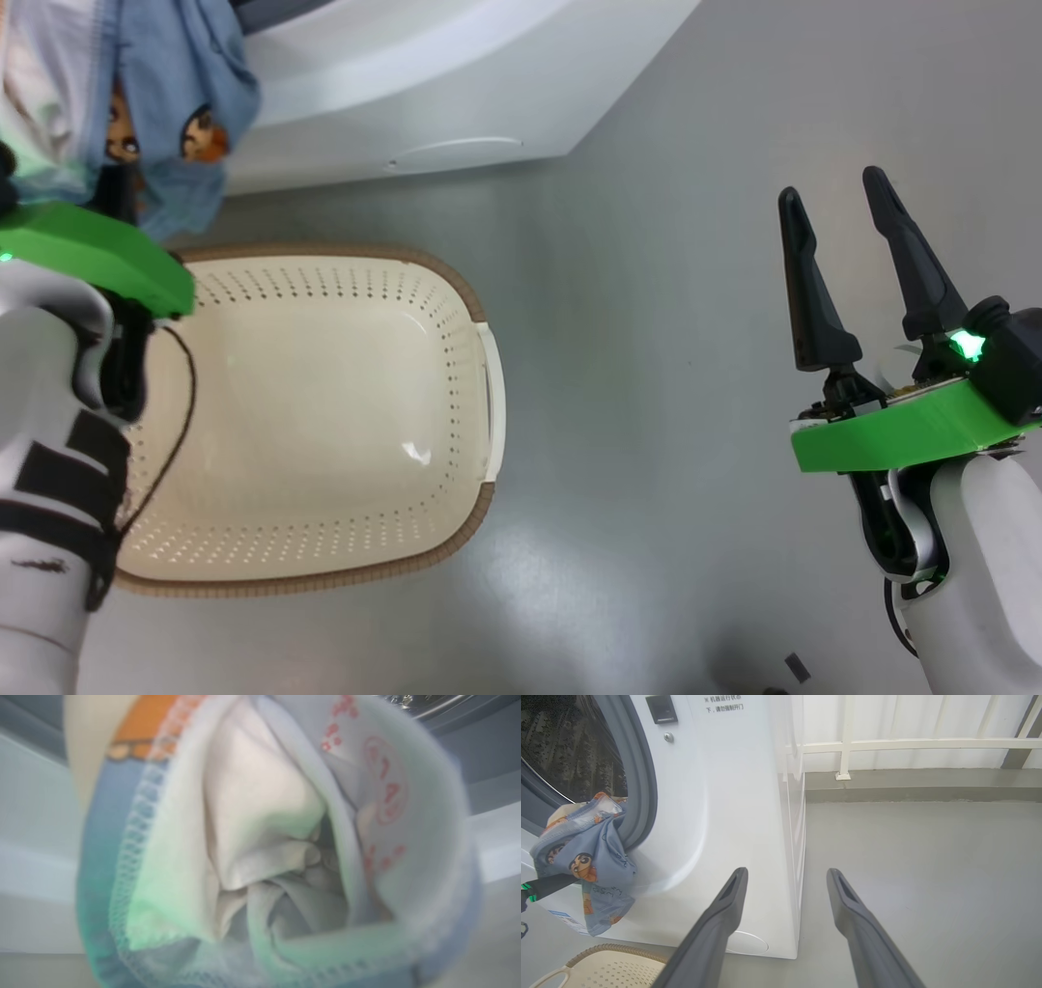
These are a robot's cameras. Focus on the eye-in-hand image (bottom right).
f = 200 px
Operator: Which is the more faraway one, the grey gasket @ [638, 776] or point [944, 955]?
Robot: Point [944, 955].
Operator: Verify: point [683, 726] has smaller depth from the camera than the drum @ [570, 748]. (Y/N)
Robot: Y.
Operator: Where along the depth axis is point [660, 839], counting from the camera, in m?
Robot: About 0.260 m.
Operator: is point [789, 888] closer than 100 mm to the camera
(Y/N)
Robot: N.
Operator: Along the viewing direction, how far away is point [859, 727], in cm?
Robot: About 83.3 cm.
